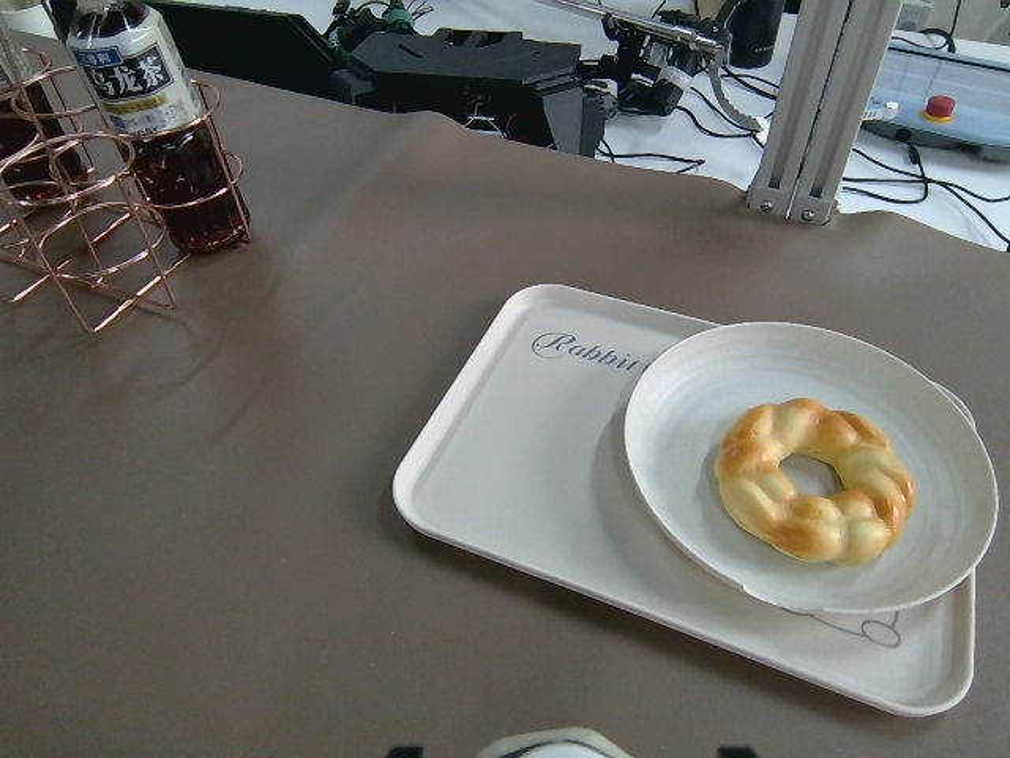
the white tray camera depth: 43.9 cm
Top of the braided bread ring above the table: 3.3 cm
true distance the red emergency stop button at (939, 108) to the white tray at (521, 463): 71.5 cm
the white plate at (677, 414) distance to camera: 45.4 cm
